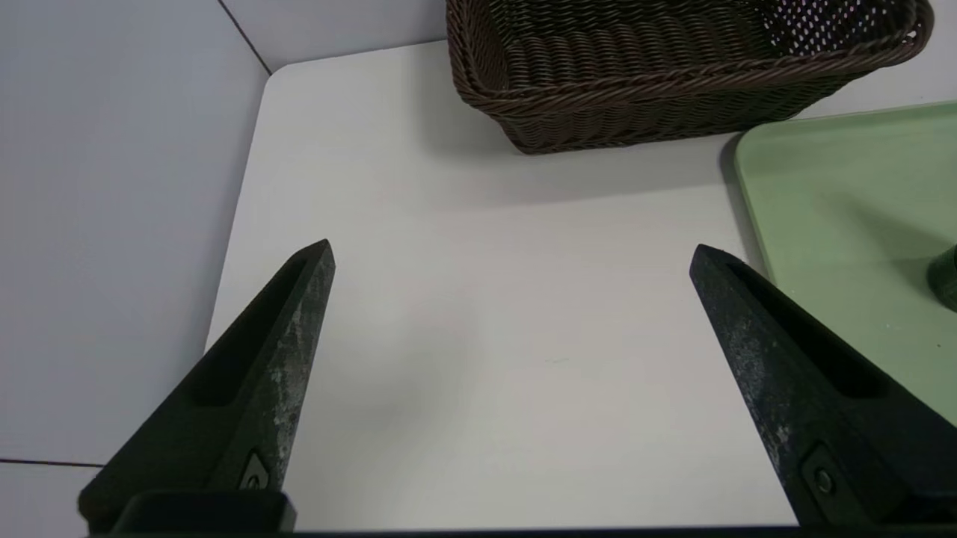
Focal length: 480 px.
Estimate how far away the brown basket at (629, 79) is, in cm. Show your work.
Real size: about 26.1 cm
Opposite edges: (453, 76), (860, 76)
Size in pixels = 860 - 453 = 407 px
Depth = focal length * real size / size in pixels = 480 * 26.1 / 407 = 30.8 cm
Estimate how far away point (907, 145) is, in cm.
36.2
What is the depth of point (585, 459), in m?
0.305
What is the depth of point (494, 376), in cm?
33.8
